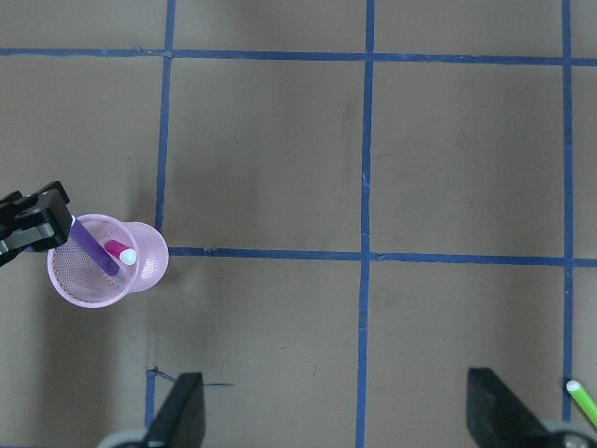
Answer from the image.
[request] Report the depth value at the point at [177, 272]. Answer in a sentence.
[reply] From the lens, the point at [177, 272] is about 20.4in away.
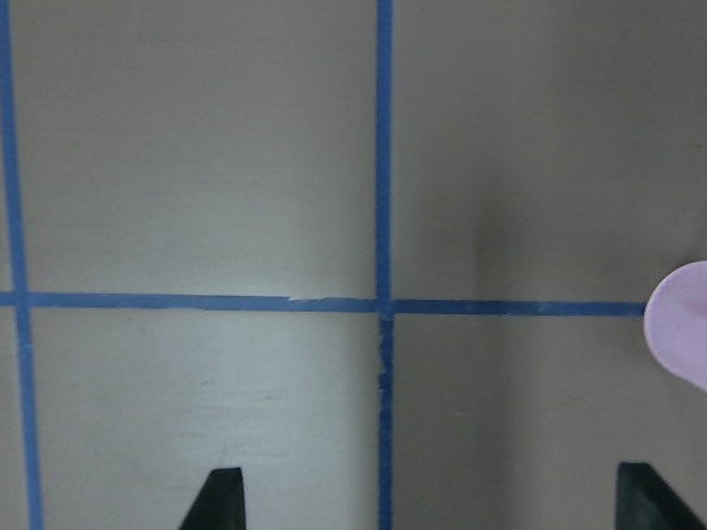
[request] Report the depth value at the point at [343, 372]. Answer in a sentence.
[reply] From the lens, the point at [343, 372] is about 16.3in away.
